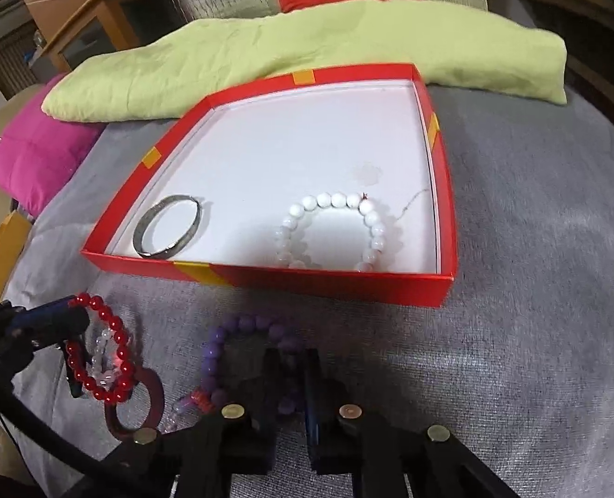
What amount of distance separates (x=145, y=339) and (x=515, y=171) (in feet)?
0.97

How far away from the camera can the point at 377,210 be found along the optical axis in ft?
0.55

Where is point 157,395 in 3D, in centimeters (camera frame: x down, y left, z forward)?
(8.0, 8.3, 12.7)

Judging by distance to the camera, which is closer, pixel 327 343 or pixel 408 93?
pixel 327 343

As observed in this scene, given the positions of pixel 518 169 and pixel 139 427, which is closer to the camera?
pixel 139 427

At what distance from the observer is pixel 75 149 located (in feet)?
1.38

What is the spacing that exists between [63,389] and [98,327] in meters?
0.07

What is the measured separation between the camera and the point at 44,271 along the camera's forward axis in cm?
25.0

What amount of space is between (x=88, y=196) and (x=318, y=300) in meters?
0.39

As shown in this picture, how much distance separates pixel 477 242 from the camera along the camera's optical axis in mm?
146

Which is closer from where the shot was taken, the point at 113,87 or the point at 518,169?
the point at 518,169

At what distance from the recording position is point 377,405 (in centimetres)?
10.7

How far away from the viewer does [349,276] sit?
121mm

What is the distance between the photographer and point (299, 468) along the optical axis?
3.81 inches

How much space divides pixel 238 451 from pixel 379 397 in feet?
0.23

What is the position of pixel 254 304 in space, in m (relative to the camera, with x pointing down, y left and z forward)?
(0.030, 0.029, 0.152)

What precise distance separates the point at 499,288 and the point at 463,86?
0.903 ft

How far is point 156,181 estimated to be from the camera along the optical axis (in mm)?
264

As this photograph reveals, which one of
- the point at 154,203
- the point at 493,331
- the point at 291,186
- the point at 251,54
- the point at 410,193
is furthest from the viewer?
the point at 251,54

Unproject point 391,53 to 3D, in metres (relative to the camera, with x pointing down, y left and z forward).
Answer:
(-0.232, -0.102, 0.268)

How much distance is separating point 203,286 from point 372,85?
27.2 cm

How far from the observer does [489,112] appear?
0.764ft

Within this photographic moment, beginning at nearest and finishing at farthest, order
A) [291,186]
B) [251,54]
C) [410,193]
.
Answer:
[410,193]
[291,186]
[251,54]
